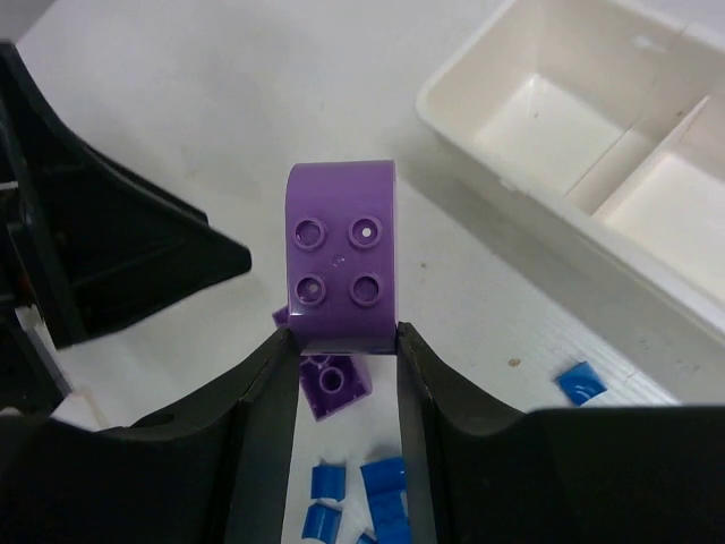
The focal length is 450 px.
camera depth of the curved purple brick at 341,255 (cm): 13.3
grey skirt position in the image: can't see any grey skirt
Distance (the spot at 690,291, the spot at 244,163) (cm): 26.4
